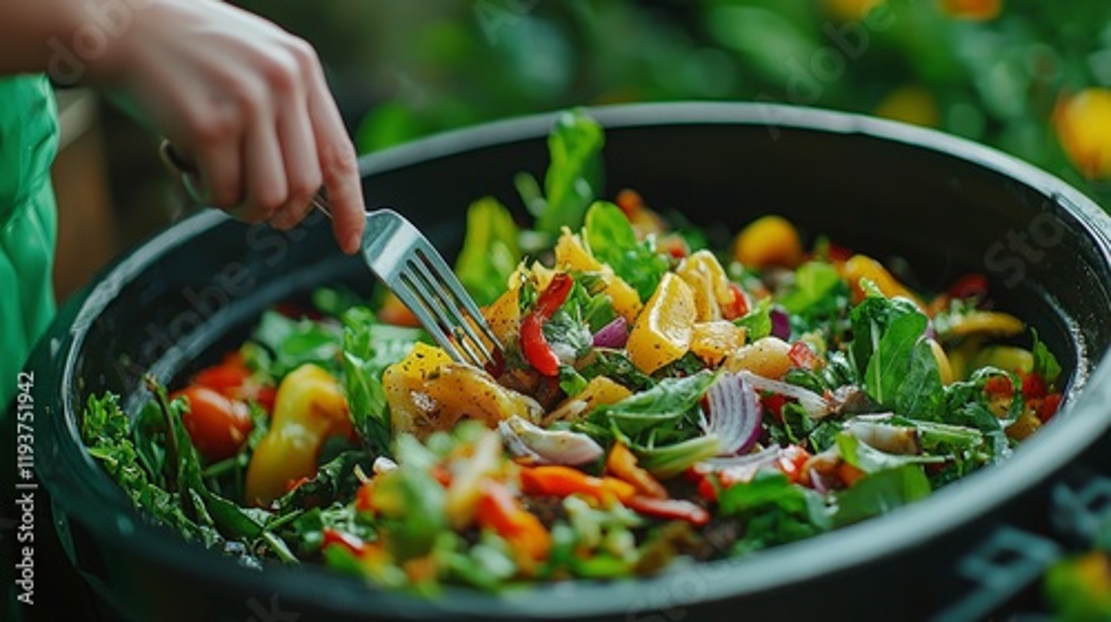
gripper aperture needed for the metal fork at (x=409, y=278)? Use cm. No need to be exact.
Best guess: 3 cm.
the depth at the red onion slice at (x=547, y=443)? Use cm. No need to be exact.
Somewhere near 91 cm.
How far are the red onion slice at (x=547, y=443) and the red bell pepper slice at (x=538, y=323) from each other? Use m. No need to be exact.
Around 0.08 m, point to point.
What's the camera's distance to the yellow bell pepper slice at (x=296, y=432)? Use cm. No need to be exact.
The depth is 104 cm.
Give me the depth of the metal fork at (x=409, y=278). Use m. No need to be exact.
0.98 m or so.
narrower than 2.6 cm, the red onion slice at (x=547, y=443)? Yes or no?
yes
